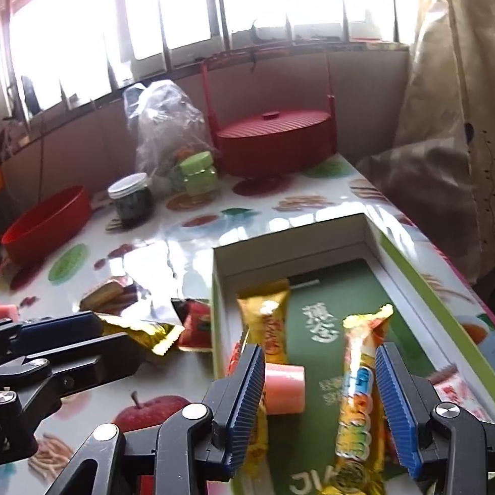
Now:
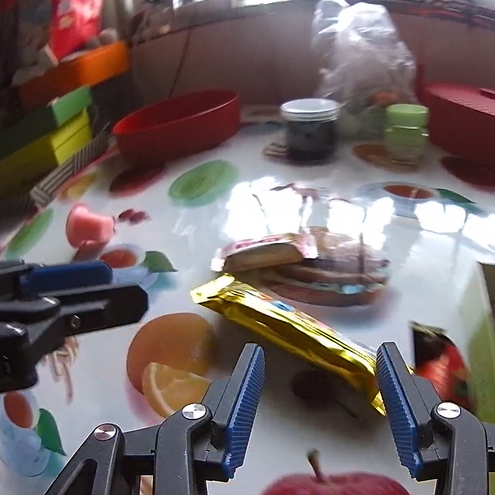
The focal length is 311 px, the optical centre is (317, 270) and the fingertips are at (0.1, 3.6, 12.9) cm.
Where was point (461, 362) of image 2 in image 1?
[205, 311]
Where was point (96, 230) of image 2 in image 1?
[7, 314]
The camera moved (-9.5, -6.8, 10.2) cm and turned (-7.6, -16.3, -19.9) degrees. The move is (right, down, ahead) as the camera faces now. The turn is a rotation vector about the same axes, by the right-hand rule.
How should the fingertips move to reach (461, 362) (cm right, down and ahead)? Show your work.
Match in image 1: (205, 311)
Lens distortion: too large to triangulate
Estimated depth ~ 14.6 cm
Right of the camera ~ 7.6 cm
Down from the camera ~ 4.9 cm
From the fingertips = (right, down, depth) - fingertips = (7.6, 4.9, 14.6) - (0.1, 3.6, 12.9) = (7.5, 1.3, 1.7) cm
Between the fingers? no
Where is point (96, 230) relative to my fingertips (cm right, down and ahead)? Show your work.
Match in image 1: (7, 314)
Lens distortion: too large to triangulate
Estimated depth ~ 24.4 cm
Right of the camera ~ -21.3 cm
Down from the camera ~ -3.9 cm
From the fingertips = (right, down, depth) - fingertips = (-21.3, -3.9, 24.4) - (0.1, 3.6, 12.9) = (-21.4, -7.5, 11.5) cm
Between the fingers? no
